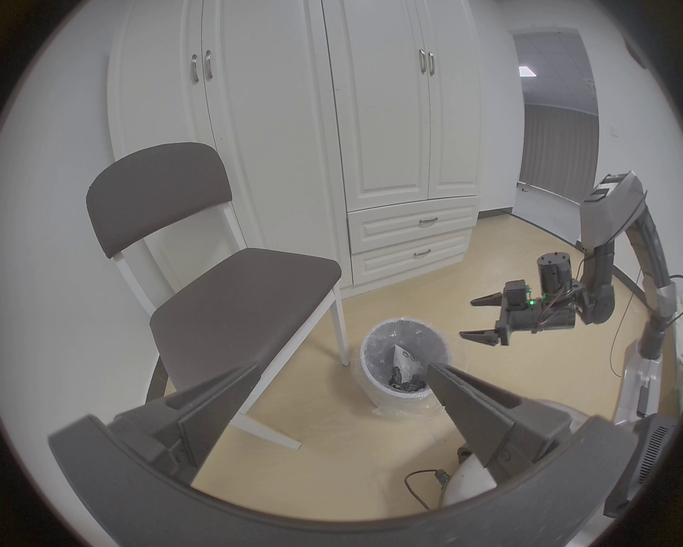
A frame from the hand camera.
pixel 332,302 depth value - 439 mm
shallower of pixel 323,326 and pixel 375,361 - pixel 375,361
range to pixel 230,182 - 511 mm
